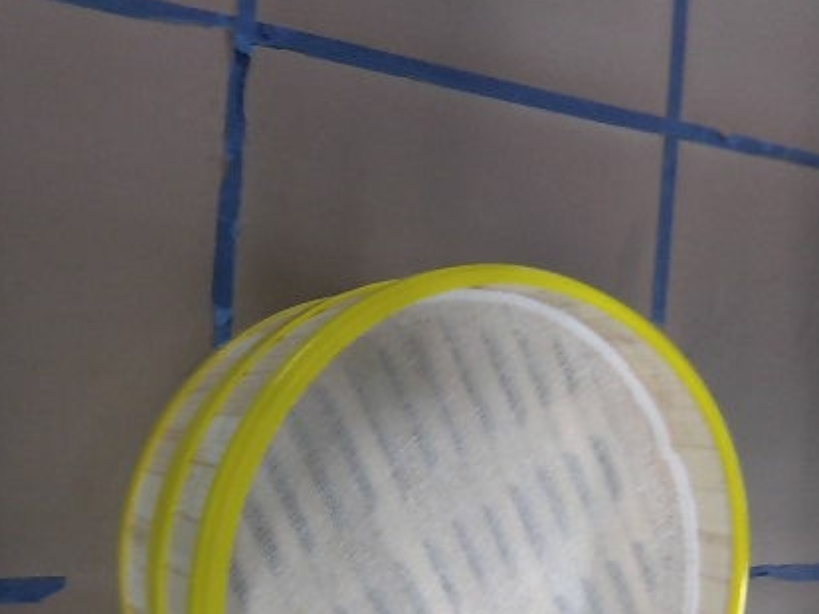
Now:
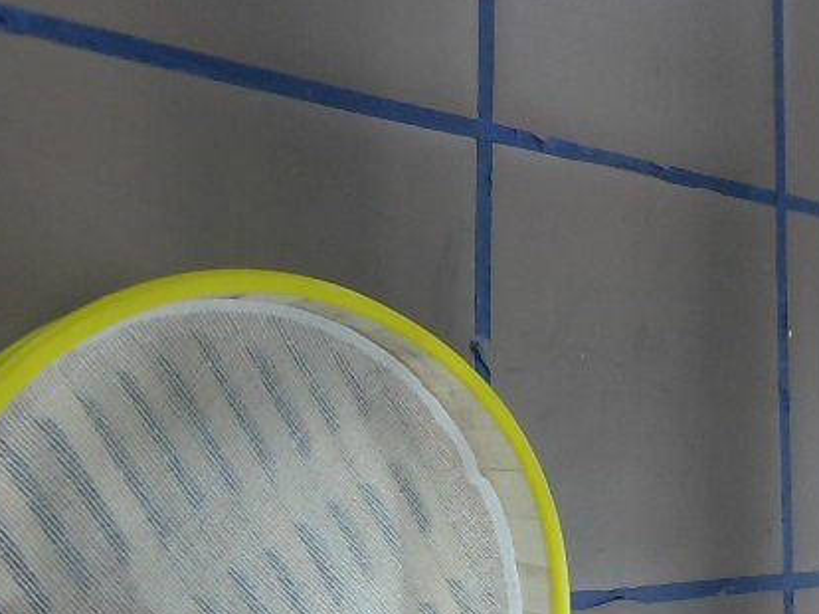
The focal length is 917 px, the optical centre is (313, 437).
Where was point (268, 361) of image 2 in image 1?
[496, 345]
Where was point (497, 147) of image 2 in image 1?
[682, 144]
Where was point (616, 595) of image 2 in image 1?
[760, 571]
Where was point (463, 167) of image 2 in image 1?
[651, 163]
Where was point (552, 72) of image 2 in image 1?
[739, 72]
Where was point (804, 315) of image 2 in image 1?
out of view
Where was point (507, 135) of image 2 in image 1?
[692, 132]
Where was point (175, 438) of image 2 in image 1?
[417, 408]
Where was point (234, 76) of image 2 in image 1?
[452, 78]
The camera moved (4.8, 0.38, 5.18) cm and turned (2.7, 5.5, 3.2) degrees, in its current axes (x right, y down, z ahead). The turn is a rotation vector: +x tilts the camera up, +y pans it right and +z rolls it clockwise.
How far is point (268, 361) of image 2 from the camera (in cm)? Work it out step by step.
Same point in image 1: (496, 345)
Lens distortion: small
With the camera's turn undone = (496, 345) rotated by (-2.7, -5.5, -3.2) degrees = (401, 382)
Shift in x = 401 − 268 = 133 px
Pixels from centre = 401 − 313 = 88 px
Depth = (focal length × move right − pixels from centre × move ahead) ÷ shift = (917 × 4.8 − 88 × 5.18) ÷ 133 = (4401.6 − 455.84) ÷ 133 = 3945.76 ÷ 133 = 29.7 cm
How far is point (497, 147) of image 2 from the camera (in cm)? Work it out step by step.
Same point in image 1: (682, 144)
Lens distortion: small
With the camera's turn undone = (682, 144) rotated by (-2.7, -5.5, -3.2) degrees = (564, 183)
Shift in x = 564 − 497 = 67 px
Pixels from centre = 564 − 313 = 251 px
Depth = (focal length × move right − pixels from centre × move ahead) ÷ shift = (917 × 4.8 − 251 × 5.18) ÷ 67 = (4401.6 − 1300.18) ÷ 67 = 3101.42 ÷ 67 = 46.3 cm
